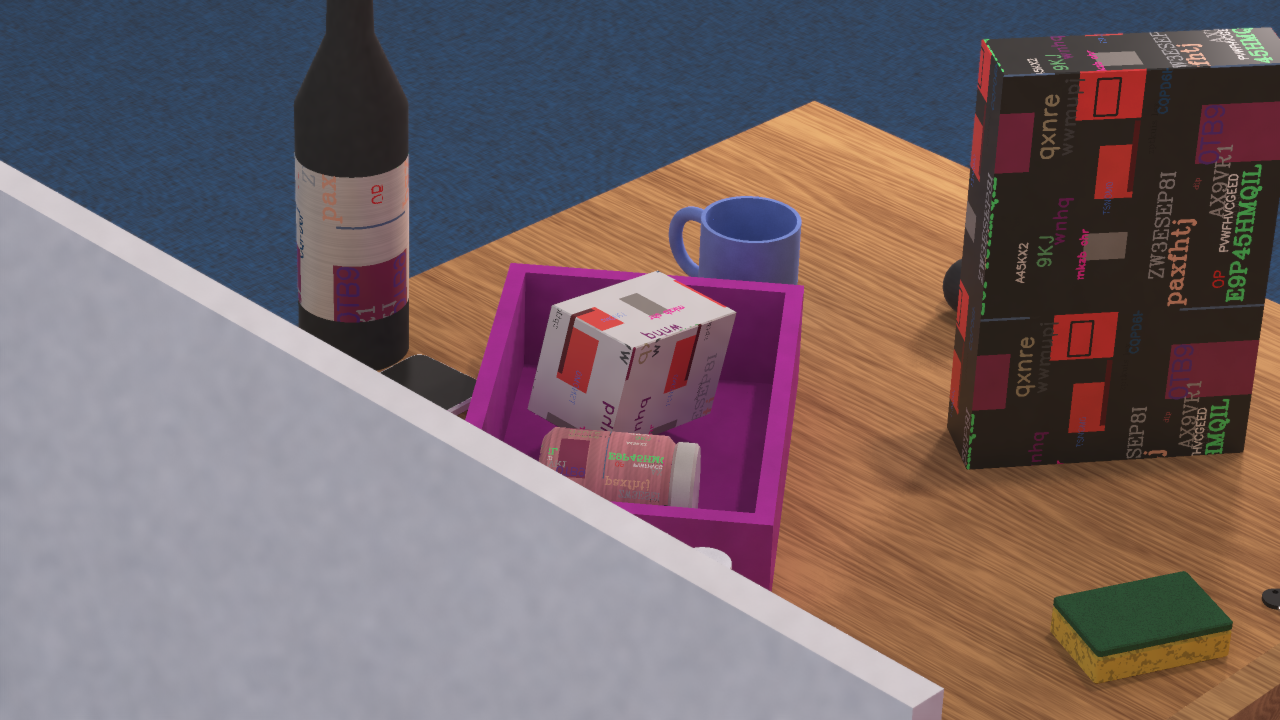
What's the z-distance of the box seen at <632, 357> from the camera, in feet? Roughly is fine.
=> 7ft
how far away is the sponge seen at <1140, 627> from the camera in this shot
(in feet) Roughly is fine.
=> 7ft
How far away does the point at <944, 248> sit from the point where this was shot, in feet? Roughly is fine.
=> 8ft
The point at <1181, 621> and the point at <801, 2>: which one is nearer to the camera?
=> the point at <1181, 621>
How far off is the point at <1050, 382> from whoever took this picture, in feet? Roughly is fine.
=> 7ft
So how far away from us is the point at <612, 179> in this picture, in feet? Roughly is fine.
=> 14ft
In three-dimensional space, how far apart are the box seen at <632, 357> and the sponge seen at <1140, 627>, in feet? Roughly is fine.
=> 1ft
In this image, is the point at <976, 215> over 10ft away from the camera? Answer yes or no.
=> no
